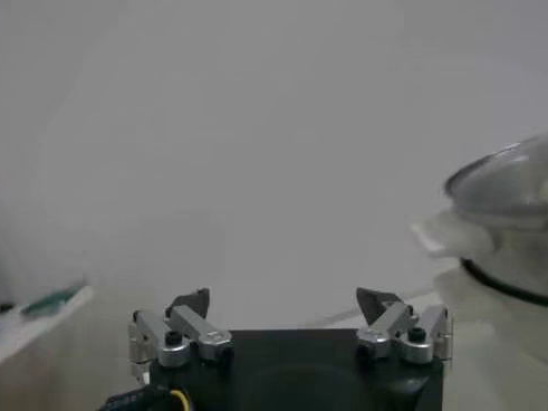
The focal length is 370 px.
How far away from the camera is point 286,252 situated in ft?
2.106

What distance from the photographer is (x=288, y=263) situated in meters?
0.644

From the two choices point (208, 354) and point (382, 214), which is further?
point (382, 214)

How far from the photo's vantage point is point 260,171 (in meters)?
0.624

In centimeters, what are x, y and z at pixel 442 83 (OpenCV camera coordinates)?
(26.1, -18.9, 58.0)

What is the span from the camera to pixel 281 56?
59.5 cm

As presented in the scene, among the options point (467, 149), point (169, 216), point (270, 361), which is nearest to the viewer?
point (270, 361)

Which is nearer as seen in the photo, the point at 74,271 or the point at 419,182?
the point at 419,182

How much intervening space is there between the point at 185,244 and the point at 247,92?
0.283 m

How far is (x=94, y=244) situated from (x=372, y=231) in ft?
1.642

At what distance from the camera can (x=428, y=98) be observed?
585 mm

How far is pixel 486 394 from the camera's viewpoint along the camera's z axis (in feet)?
1.239

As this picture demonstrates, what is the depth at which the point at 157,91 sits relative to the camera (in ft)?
2.029

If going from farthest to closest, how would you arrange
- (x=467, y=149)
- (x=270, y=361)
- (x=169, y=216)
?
(x=169, y=216) → (x=467, y=149) → (x=270, y=361)

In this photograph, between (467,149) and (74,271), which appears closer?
(467,149)

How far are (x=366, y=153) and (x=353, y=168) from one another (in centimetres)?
3.1

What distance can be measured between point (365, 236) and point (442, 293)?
0.286 metres

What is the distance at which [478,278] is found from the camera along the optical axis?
310 mm

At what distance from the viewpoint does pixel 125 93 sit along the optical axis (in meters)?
0.623

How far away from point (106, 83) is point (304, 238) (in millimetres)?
431

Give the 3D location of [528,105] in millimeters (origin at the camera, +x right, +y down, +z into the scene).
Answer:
(388, -152, 574)

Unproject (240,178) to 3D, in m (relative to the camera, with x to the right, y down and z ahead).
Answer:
(-0.058, -0.046, 0.629)

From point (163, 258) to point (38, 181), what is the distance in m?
0.271
